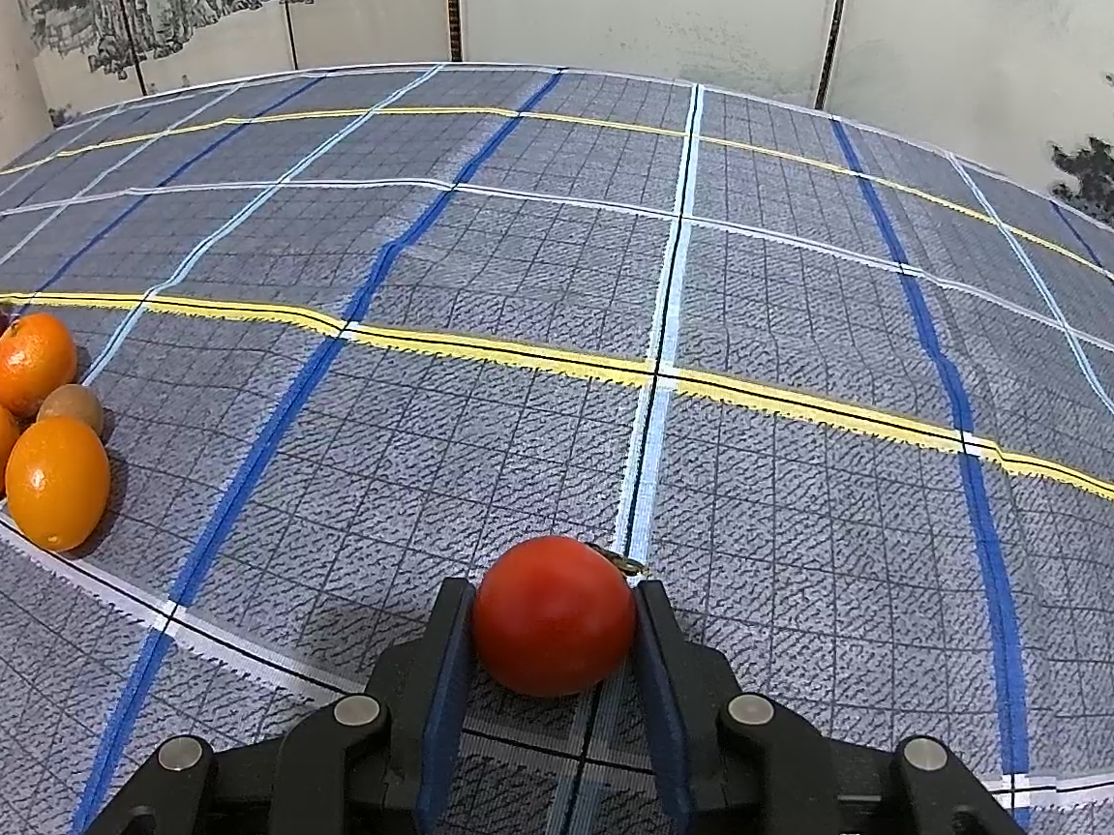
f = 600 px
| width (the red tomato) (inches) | 1.2 |
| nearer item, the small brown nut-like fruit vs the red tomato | red tomato |
